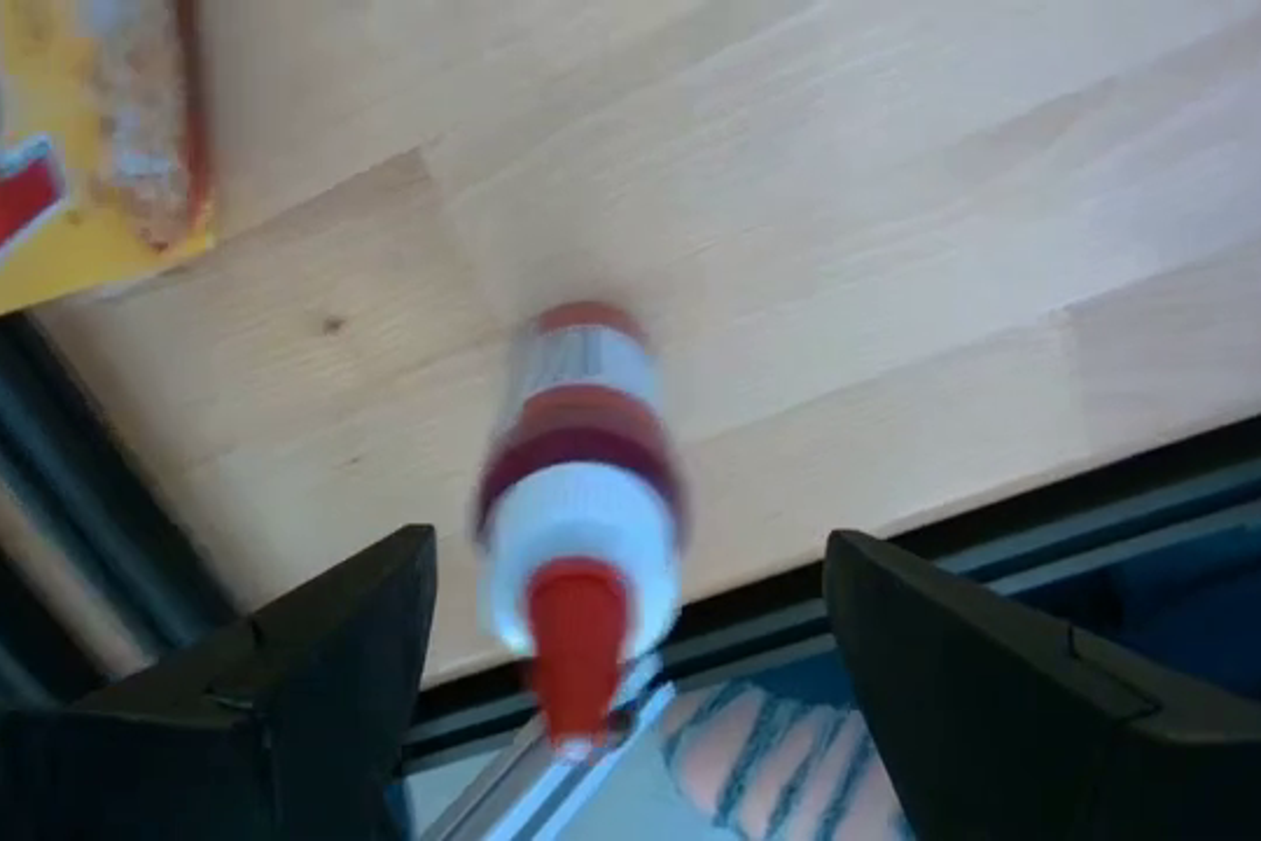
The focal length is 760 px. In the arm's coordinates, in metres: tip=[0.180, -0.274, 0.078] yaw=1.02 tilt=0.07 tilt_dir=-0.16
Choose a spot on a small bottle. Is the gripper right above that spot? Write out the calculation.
Small bottle: pixel (575, 477)
Where the gripper would land: (628, 559)
Gap right in the image ≈ -0.007 m
Gap up in the image ≈ 0.016 m
Image right, in the arm's axes = (cos(yaw), sin(yaw)) = (cos(1.02), sin(1.02)) = (0.523, 0.852)
Image up, in the arm's axes = (-sin(yaw), cos(yaw)) = (-0.852, 0.523)
Move = gap right · image right + gap up · image up = -0.007 · (0.523, 0.852) + 0.016 · (-0.852, 0.523) = (-0.017, 0.002) m
New position = tip + move = (0.180, -0.274) + (-0.017, 0.002) = (0.163, -0.272) m
Length of the move = √((-0.017)² + 0.002²) = 0.017 m
Lined up (within 0.02 m)? 0.017 < 0.02, so yes
